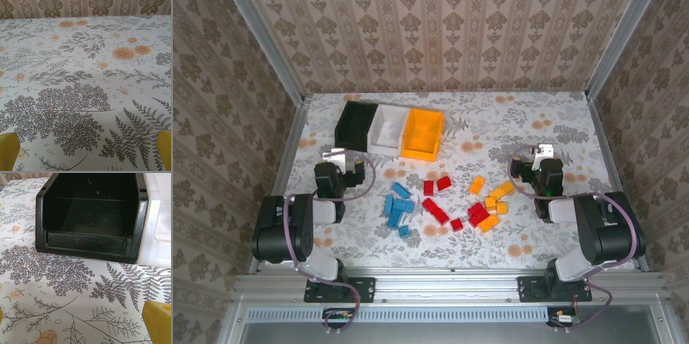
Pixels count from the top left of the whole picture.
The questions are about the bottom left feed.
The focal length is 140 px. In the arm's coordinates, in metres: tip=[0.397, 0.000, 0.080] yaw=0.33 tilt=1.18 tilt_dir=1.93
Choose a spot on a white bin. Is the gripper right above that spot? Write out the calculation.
White bin: at (166, 223)
Spot straight below the gripper: (77, 333)
Error right in the picture: about 0.148 m
Error up in the picture: about 0.149 m
Picture right, in the arm's axes = (cos(yaw), sin(yaw)) = (cos(0.33), sin(0.33)) = (0.946, 0.324)
Picture up, in the arm's axes = (-sin(yaw), cos(yaw)) = (-0.324, 0.946)
Move = error right * picture right + error up * picture up = 0.148 * (0.946, 0.324) + 0.149 * (-0.324, 0.946) = (0.092, 0.189) m
Target = tip + move = (0.397, 0.000) + (0.092, 0.189) = (0.489, 0.189) m
Length of the move = sqrt(0.092^2 + 0.189^2) = 0.210 m
Lined up (within 0.02 m)? 0.210 >= 0.02, so no
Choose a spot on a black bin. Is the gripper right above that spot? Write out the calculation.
Black bin: at (89, 243)
Spot straight below the gripper: (77, 333)
Error right in the picture: about 0.020 m
Error up in the picture: about 0.083 m
Picture right, in the arm's axes = (cos(yaw), sin(yaw)) = (cos(0.33), sin(0.33)) = (0.946, 0.324)
Picture up, in the arm's axes = (-sin(yaw), cos(yaw)) = (-0.324, 0.946)
Move = error right * picture right + error up * picture up = 0.020 * (0.946, 0.324) + 0.083 * (-0.324, 0.946) = (-0.008, 0.085) m
Target = tip + move = (0.397, 0.000) + (-0.008, 0.085) = (0.389, 0.085) m
Length of the move = sqrt((-0.008)^2 + 0.085^2) = 0.085 m
Lined up (within 0.02 m)? 0.085 >= 0.02, so no
